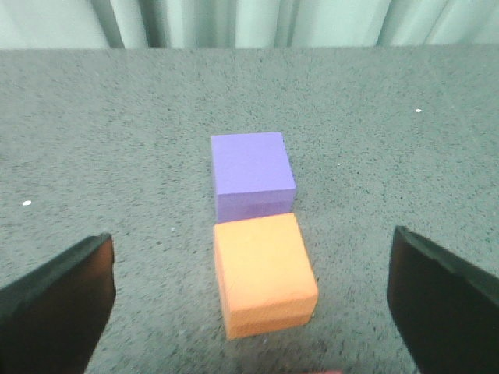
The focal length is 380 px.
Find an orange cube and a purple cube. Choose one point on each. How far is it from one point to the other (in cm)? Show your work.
Orange cube: at (263, 273), depth ≈ 24.5 cm
Purple cube: at (251, 174), depth ≈ 29.5 cm
Difference across the image ≈ 6.4 cm
Depth difference = 29.5 - 24.5 = 5.0 cm
Distance = sqrt(difference across the image^2 + depth difference^2) = sqrt(6.4^2 + 5.0^2) = 8.1 cm
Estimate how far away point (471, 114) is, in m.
0.447
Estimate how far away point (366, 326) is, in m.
0.286
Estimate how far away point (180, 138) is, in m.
0.395
